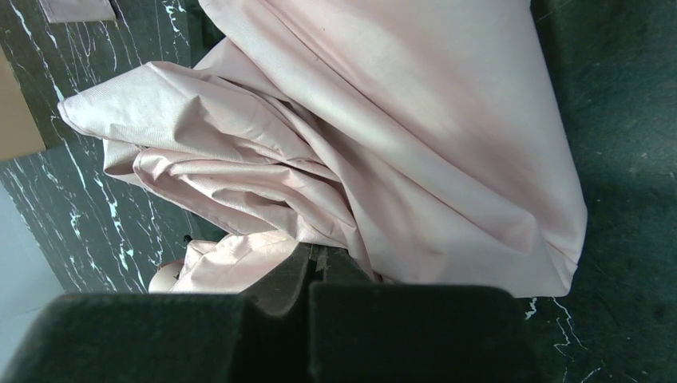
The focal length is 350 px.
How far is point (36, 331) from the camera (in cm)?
3.1
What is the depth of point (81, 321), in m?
0.031
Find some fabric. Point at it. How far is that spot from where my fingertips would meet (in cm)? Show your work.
Where the fingertips would meet: at (320, 236), depth ~ 14.9 cm
Fabric: at (356, 132), depth ~ 10.4 cm
Forward = object depth - fingertip depth = 10.4 - 14.9 = -4.5 cm
Right of the fingertips ~ 1.3 cm
Down from the fingertips ~ -3.6 cm
Distance = sqrt(forward**2 + right**2 + down**2) = sqrt((-4.5)**2 + 1.3**2 + (-3.6)**2) = 5.9 cm
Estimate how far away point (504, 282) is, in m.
0.104
